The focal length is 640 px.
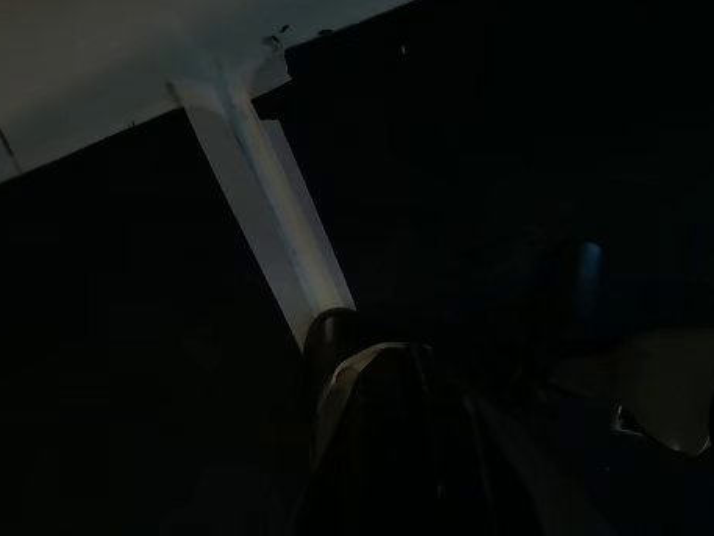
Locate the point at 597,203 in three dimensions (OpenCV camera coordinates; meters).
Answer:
(0.264, -0.070, 0.696)

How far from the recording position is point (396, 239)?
67.6cm

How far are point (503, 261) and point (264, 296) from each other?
0.261 metres

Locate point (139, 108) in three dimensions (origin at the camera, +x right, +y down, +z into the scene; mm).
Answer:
(-212, -155, 626)

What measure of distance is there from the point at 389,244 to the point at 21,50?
40.3 cm

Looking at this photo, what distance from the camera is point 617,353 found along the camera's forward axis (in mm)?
525

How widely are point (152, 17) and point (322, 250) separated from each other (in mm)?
278

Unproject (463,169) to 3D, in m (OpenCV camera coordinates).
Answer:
(0.112, -0.104, 0.674)

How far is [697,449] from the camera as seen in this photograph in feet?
1.195

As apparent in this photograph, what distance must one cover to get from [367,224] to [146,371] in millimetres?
277

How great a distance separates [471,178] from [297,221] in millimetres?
189

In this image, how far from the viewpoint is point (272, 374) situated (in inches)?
26.70

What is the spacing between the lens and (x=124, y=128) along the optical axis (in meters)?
0.627

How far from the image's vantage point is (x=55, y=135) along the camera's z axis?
0.621 meters

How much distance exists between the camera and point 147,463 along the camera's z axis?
0.675 metres

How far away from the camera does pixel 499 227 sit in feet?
2.254

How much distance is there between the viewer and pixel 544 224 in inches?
27.26

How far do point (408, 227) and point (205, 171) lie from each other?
0.709 ft
